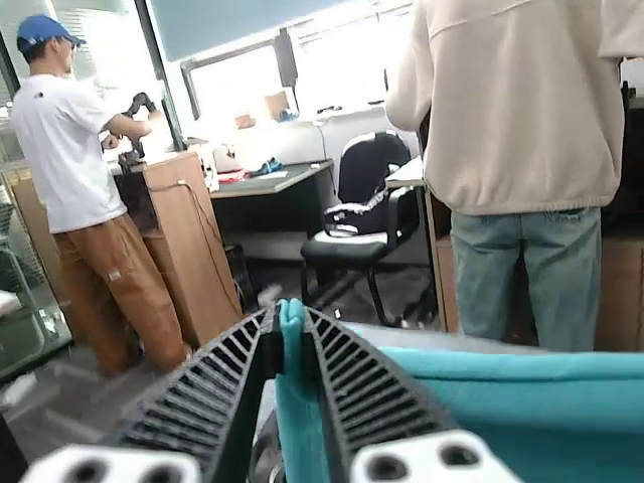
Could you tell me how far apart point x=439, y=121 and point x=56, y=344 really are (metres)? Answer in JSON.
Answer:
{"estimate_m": 2.447}
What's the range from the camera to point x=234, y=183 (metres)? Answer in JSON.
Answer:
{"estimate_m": 2.567}
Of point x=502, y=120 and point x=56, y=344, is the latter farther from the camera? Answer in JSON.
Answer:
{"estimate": true}
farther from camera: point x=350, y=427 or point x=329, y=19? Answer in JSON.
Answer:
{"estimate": "point x=329, y=19"}
